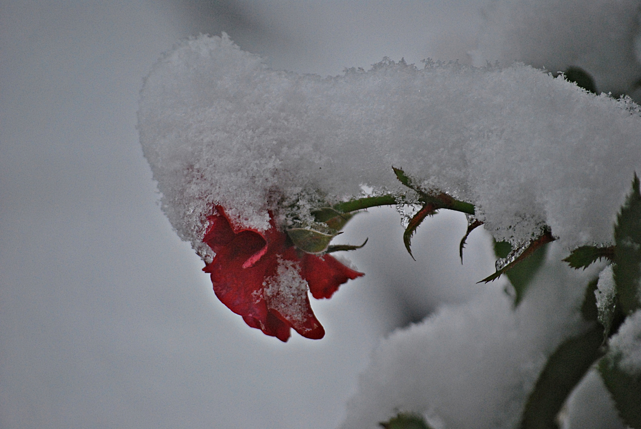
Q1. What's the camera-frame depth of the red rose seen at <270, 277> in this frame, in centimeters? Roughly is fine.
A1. 21 centimeters

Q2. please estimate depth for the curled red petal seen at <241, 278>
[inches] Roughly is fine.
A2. 8 inches

